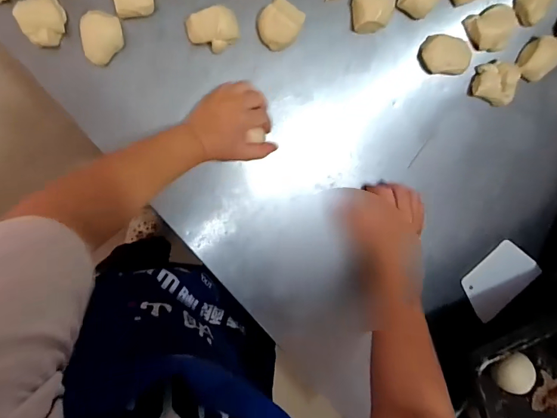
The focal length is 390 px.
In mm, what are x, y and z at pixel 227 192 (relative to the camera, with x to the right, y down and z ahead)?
(-80, -26, 597)

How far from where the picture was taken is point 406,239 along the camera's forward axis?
653mm

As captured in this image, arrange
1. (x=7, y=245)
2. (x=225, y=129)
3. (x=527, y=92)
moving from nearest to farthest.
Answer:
(x=7, y=245), (x=225, y=129), (x=527, y=92)

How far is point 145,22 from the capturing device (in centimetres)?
52.1

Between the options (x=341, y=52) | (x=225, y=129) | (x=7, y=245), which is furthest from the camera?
(x=341, y=52)

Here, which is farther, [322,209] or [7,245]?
[322,209]

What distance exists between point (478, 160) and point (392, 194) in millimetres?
161

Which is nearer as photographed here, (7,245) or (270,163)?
(7,245)

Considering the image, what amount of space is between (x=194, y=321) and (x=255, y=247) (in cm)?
14.5

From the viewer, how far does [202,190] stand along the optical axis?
58.8 cm

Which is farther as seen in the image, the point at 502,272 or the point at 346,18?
the point at 502,272

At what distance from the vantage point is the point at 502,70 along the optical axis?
1.989 feet

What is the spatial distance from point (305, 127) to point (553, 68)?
1.323ft

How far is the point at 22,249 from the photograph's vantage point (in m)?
0.27

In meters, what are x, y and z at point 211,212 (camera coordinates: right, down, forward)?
(-0.105, 0.005, 0.598)

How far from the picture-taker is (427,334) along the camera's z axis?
531 mm

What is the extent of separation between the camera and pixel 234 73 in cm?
56.0

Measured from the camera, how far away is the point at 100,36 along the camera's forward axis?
50.0 centimetres

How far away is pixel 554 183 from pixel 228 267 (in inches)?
22.43

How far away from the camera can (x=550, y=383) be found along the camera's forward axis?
646 mm

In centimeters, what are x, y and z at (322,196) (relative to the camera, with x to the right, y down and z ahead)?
(7.0, -2.2, 63.8)

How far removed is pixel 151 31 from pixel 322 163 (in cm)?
32.3

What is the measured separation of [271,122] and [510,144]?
0.41 m
